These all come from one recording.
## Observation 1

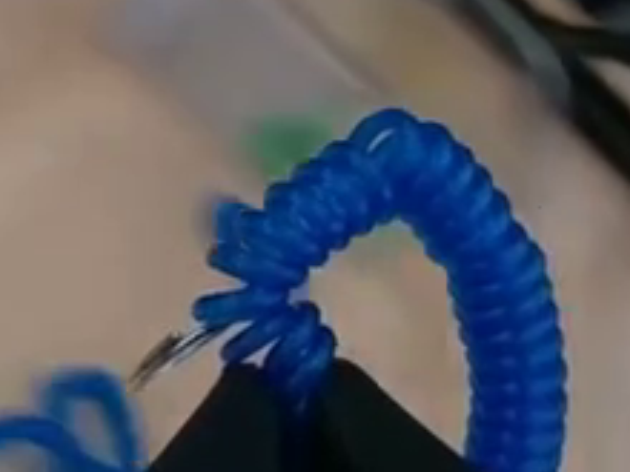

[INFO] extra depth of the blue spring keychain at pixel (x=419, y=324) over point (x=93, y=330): 0.16m
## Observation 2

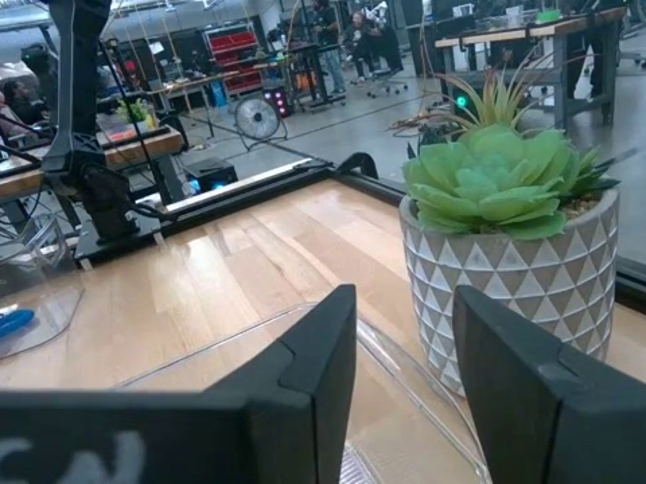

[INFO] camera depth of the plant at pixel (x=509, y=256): 0.22m
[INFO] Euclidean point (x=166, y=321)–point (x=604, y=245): 0.42m
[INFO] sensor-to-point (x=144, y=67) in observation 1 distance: 0.49m
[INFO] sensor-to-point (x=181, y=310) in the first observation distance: 0.43m
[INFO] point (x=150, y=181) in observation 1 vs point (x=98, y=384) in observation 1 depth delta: 0.08m
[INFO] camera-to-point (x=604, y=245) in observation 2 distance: 0.22m
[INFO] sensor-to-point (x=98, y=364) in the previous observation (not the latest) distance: 0.39m
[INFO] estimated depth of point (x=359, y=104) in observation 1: 0.61m
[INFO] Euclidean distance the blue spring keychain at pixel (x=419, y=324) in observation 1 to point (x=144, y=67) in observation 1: 0.22m
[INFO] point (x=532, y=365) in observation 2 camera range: 0.06m
